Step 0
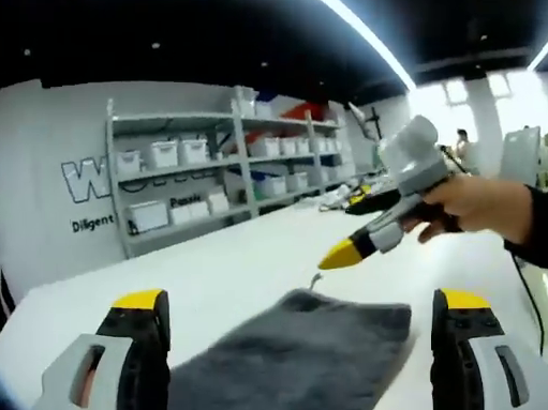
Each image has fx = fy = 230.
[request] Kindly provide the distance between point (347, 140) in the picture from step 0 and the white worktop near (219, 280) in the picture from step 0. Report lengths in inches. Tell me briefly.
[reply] Straight line: 194.8 inches.
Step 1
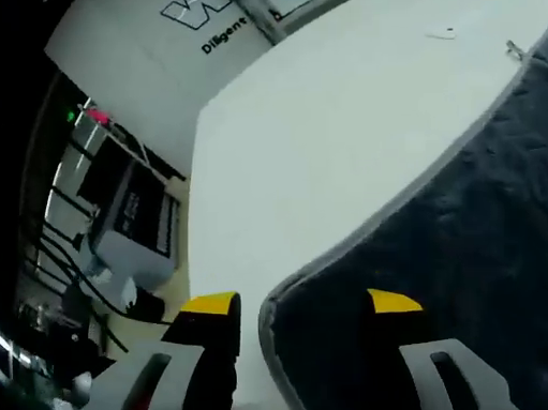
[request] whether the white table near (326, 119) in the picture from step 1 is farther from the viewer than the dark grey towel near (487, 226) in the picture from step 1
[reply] Yes
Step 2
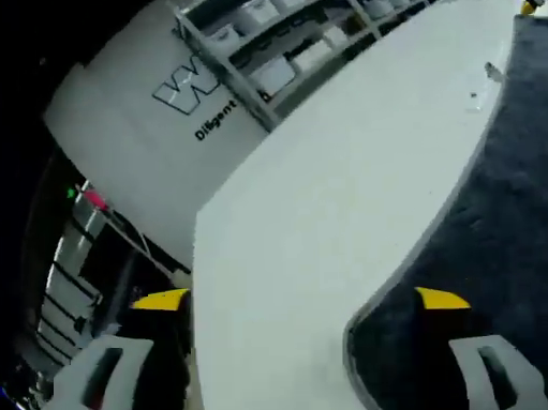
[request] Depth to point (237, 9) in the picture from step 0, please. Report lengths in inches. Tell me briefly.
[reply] 68.6 inches or so.
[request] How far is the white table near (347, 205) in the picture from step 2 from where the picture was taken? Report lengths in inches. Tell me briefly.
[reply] About 9.6 inches from the camera.
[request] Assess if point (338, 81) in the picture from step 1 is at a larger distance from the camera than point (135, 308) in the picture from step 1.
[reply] No
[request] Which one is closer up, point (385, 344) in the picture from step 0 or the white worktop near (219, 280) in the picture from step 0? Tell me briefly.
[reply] Going with point (385, 344) in the picture from step 0.
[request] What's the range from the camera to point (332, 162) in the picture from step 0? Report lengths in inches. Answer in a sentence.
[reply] It's about 190.3 inches away.
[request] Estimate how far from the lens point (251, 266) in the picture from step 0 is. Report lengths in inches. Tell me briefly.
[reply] Maybe 22.6 inches.
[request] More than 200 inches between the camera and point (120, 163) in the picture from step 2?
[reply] No
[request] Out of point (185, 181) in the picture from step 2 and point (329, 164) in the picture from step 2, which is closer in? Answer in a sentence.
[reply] Point (329, 164) in the picture from step 2 is closest.
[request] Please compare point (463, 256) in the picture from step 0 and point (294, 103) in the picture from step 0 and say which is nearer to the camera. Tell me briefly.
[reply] Should be point (463, 256) in the picture from step 0.
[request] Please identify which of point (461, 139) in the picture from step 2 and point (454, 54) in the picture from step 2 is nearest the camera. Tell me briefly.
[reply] Point (461, 139) in the picture from step 2, I think.
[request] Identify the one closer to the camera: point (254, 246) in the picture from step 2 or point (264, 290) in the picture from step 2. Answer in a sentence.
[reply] Point (264, 290) in the picture from step 2 is in front.
